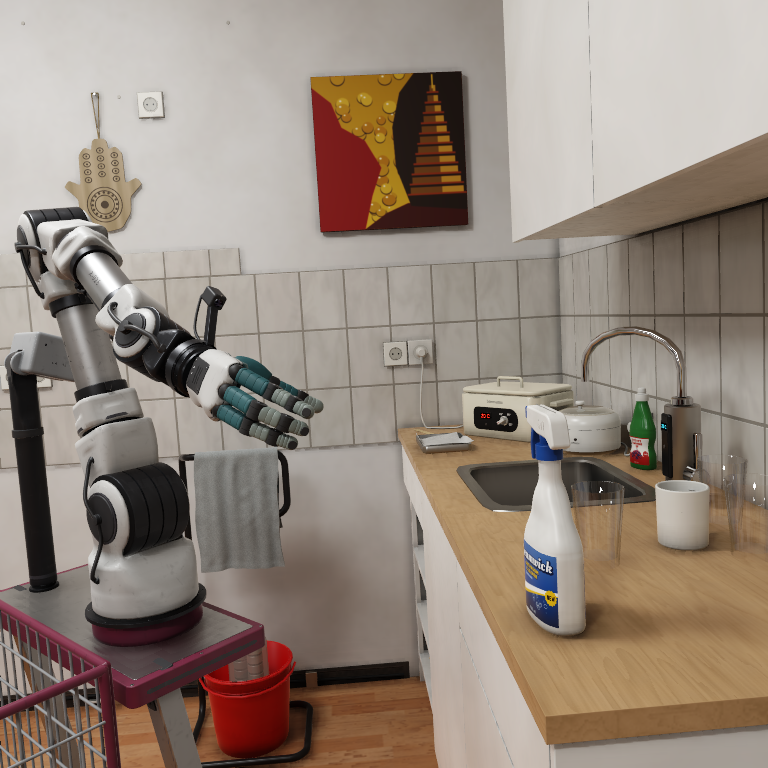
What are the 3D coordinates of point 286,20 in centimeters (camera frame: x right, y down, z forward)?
(-31.9, -119.0, 233.1)

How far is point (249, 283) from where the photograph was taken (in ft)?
7.862

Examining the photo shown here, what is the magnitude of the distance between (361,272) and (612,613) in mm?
1689

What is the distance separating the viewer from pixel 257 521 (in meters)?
2.232

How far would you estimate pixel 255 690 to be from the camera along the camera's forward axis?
6.931ft

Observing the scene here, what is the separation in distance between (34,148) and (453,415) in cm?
164.4

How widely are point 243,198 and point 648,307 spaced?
53.17 inches

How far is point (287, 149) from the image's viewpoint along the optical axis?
237.0 cm

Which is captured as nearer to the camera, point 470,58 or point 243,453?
point 243,453

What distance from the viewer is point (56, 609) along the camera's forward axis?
115.9 centimetres

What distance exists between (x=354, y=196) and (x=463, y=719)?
1.647 m

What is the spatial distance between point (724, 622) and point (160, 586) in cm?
75.3

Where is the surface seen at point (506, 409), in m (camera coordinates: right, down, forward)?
(0.364, 0.076, 2.117)

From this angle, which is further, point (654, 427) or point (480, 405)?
point (480, 405)

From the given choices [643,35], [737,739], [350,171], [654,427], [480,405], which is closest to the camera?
[737,739]

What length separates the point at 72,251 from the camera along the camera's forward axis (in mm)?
955

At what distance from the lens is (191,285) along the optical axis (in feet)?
7.826

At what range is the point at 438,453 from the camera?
1.998 m

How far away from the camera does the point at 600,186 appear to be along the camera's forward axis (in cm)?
118.9

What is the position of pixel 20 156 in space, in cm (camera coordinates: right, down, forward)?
(-118.4, -74.1, 232.0)

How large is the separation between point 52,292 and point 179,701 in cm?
60.5

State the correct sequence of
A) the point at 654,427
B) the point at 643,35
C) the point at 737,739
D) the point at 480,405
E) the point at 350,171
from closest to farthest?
the point at 737,739
the point at 643,35
the point at 654,427
the point at 480,405
the point at 350,171
